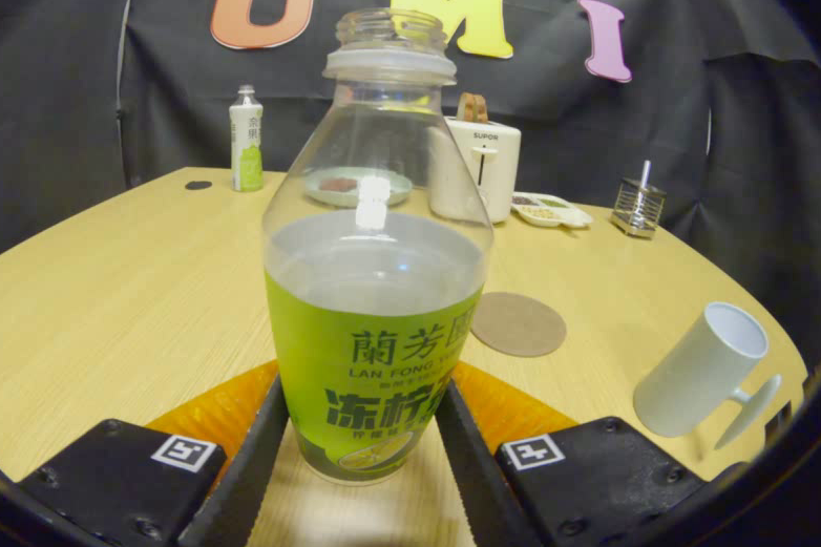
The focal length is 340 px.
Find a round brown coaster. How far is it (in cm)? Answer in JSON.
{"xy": [517, 323], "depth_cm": 26.1}
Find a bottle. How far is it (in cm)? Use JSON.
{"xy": [372, 260], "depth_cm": 7.2}
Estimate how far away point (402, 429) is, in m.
0.094
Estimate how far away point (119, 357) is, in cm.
18.0
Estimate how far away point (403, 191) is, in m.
0.075
